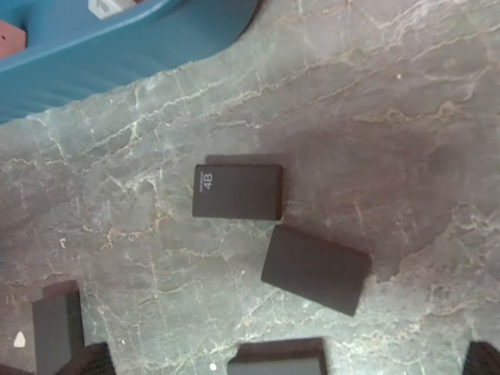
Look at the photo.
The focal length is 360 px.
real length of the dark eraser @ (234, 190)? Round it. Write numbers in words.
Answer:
five centimetres
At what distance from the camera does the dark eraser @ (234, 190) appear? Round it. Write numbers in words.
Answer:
eighteen centimetres
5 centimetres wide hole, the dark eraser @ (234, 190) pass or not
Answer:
yes
